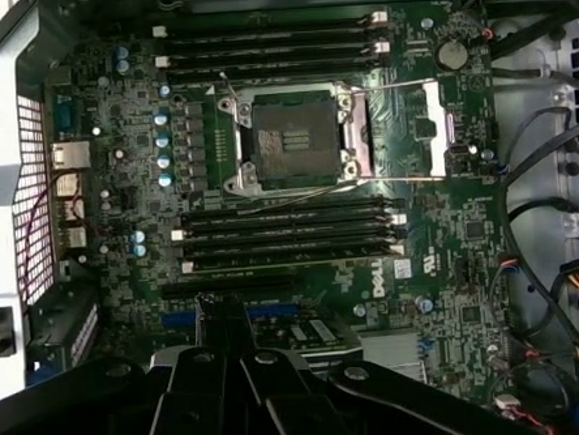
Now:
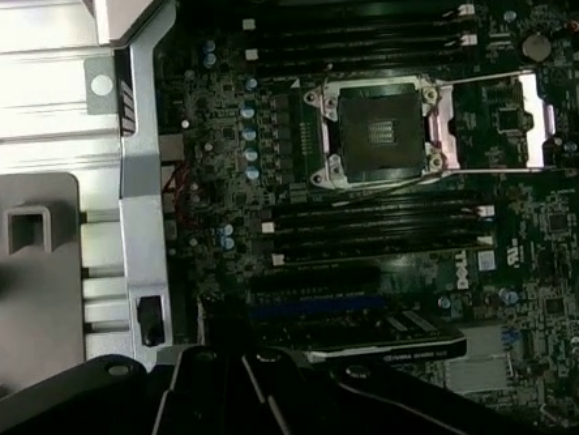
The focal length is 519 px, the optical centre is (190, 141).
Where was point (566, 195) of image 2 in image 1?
[483, 202]
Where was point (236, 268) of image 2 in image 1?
[150, 275]
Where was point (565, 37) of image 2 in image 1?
[482, 44]
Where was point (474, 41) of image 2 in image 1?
[386, 48]
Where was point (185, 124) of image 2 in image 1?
[97, 131]
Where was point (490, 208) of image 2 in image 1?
[402, 216]
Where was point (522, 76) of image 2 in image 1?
[427, 84]
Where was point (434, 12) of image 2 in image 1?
[350, 19]
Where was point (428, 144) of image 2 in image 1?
[343, 151]
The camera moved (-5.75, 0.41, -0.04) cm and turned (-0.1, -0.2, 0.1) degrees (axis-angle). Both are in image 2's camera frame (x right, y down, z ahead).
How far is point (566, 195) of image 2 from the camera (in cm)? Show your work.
Match in image 1: (483, 202)
Lens distortion: too large to triangulate
Estimated depth: about 35.9 cm
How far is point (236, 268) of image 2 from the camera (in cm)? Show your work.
Match in image 1: (150, 275)
Lens distortion: small
Corrected for the turn = (150, 275) rotated by (0.1, 0.2, -0.1) degrees = (152, 274)
Shift in x = 152 - 236 = -84 px
Pixels from centre = 152 - 190 = -38 px
Depth = (focal length * move right - pixels from centre * move ahead) / shift = (519 * (-5.75) - (-38) * (-0.04)) / (-84) = (-2984.25 - 1.52) / (-84) = -2985.77 / (-84) = 35.5 cm
